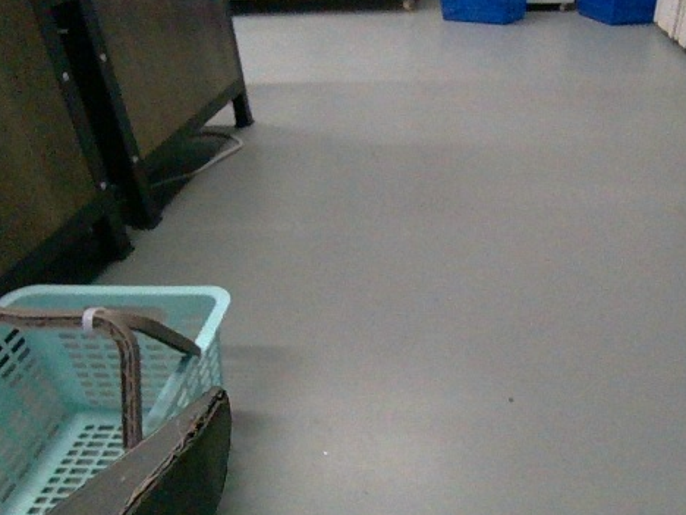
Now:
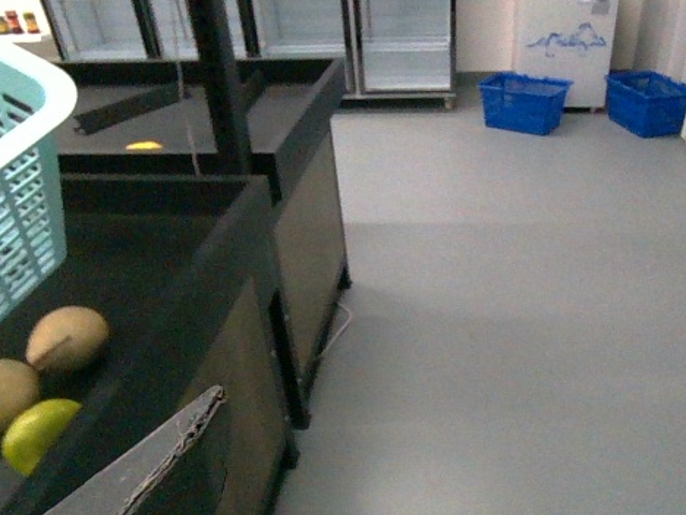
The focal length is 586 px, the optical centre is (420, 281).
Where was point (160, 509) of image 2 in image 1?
on the gripper
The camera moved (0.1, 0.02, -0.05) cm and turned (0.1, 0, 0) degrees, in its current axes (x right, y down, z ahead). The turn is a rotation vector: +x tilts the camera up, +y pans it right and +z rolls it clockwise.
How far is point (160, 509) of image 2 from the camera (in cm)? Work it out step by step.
Same point in image 1: it moves with the camera, so can't triangulate
Estimated depth ≈ 7.6 cm
